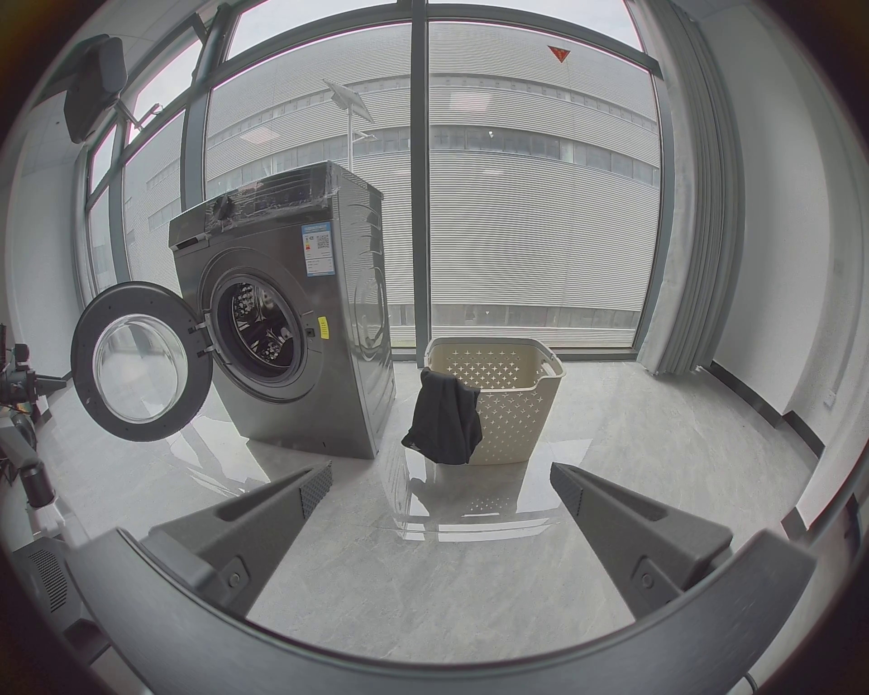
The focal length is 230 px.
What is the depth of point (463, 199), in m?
1.048
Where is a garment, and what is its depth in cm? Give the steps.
Pixel: (444, 418)
Endpoints: (414, 410), (482, 429)
Apparent span = √((482 - 414)² + (429 - 410)²) = 71 px
Real span ≈ 18.7 cm
Distance from the camera = focal length × real span / apparent span = 230 × 18.7 / 71 = 60.6 cm
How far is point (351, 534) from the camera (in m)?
0.496
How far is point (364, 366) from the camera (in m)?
0.632
